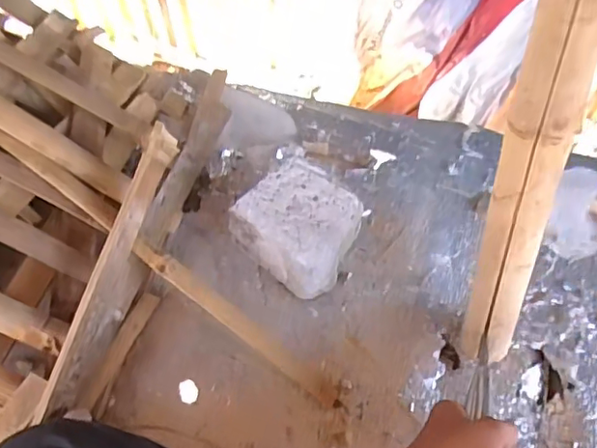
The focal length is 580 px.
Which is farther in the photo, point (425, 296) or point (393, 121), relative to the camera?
point (393, 121)

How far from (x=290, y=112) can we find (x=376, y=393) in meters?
0.423

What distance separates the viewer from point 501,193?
479mm

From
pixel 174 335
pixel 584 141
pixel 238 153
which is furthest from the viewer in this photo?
pixel 584 141

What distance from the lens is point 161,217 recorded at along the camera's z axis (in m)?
0.668

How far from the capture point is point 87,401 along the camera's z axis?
56.4 centimetres

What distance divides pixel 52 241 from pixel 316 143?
1.210 feet

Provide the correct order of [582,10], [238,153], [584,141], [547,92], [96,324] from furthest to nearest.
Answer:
[584,141]
[238,153]
[96,324]
[547,92]
[582,10]

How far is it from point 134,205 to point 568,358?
491mm

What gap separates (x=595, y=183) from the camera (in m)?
0.761

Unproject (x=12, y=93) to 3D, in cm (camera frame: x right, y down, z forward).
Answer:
(-36.1, -16.5, 72.8)

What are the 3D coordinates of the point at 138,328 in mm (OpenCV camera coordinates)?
(-174, 114, 629)

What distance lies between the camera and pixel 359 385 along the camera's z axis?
1.982ft

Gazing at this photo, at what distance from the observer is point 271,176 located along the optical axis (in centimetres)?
66.3

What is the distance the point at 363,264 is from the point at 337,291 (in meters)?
0.050

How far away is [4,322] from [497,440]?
0.459 m

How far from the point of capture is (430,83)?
4.346 ft

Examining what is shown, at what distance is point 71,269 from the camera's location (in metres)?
0.611

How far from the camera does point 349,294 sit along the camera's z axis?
670mm

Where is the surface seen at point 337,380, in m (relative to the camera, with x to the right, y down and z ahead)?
(0.041, 0.165, 0.605)

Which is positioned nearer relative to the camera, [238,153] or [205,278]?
[205,278]

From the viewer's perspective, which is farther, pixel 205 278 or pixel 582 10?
pixel 205 278

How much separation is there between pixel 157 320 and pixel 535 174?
0.420 m
